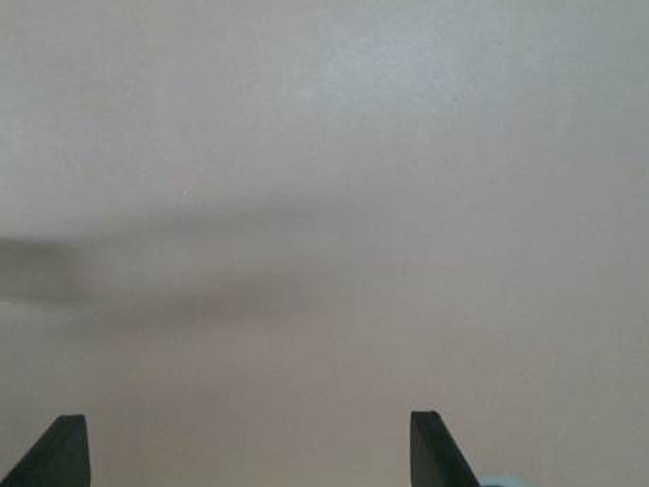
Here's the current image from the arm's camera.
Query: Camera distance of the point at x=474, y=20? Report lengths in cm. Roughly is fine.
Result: 59cm.
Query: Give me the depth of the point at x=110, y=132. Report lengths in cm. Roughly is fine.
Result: 60cm.
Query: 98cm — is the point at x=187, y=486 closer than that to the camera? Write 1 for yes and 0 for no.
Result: 1
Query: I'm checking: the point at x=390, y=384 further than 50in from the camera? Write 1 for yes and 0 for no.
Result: 0
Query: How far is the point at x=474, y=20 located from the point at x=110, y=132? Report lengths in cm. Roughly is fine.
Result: 42cm.
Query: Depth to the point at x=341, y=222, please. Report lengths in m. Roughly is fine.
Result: 0.63m.
